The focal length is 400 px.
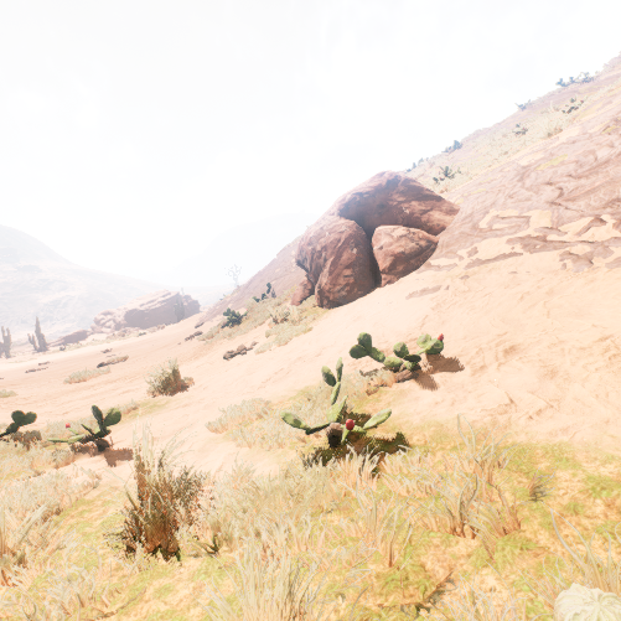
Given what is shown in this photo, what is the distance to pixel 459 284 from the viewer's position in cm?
582

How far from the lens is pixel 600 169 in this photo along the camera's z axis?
627 cm

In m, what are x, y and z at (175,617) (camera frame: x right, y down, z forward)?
(-0.48, 1.09, 1.45)

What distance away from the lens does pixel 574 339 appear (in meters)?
3.22

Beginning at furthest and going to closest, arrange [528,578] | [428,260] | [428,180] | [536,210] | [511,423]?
[428,180] → [428,260] → [536,210] → [511,423] → [528,578]

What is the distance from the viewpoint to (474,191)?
9.08 meters

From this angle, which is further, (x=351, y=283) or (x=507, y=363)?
(x=351, y=283)

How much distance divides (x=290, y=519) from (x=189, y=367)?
6419 mm

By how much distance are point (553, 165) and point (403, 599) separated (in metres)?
8.29

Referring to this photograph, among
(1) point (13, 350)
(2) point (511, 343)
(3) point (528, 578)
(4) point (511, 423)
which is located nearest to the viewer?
(3) point (528, 578)

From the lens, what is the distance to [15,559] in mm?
1804

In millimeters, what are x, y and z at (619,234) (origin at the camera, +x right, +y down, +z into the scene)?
(3741, -924, 4782)

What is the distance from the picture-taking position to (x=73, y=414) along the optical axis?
5544 millimetres

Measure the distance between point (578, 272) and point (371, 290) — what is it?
12.3 ft

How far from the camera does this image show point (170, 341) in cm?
1600

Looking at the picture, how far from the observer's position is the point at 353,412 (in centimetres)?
310

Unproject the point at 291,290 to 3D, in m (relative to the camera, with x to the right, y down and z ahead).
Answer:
(-0.54, -0.60, 11.68)

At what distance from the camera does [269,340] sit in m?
7.59

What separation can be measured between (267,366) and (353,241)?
360cm

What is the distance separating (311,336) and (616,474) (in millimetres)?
5002

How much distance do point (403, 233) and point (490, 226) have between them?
5.23 ft

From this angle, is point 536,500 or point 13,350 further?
point 13,350

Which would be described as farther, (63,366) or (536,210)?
(63,366)
